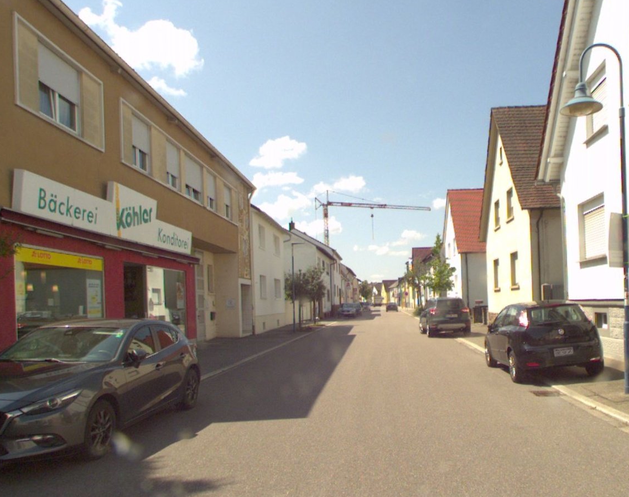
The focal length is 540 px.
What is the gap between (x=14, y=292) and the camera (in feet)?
32.8

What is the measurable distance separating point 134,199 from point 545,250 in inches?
536

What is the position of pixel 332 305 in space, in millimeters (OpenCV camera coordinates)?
(2240, 6348, 59795)

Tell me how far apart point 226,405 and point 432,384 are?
12.3ft

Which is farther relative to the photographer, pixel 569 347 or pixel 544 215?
pixel 544 215

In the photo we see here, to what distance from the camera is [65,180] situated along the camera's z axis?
11897mm

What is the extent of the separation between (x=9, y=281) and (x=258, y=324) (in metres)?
19.1

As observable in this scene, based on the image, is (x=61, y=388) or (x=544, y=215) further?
(x=544, y=215)

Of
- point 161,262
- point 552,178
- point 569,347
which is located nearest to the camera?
point 569,347

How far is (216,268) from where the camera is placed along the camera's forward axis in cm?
2578

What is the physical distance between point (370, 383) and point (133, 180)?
9040mm

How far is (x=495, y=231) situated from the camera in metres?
25.0

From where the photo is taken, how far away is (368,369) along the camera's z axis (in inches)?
470

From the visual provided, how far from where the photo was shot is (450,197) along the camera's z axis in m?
40.8

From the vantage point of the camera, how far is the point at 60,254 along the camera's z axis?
11570 millimetres

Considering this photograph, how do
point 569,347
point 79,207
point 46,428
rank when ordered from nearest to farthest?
point 46,428, point 569,347, point 79,207

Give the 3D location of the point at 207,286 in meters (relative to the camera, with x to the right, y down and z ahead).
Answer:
(-4.67, 1.75, 24.68)

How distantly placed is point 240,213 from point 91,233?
577 inches

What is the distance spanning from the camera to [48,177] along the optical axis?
11375mm

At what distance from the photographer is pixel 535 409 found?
702 cm

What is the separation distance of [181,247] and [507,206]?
1346 cm

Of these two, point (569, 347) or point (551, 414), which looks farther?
point (569, 347)

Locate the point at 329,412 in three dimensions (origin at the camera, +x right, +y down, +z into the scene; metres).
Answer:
(0.24, 2.26, 7.31)
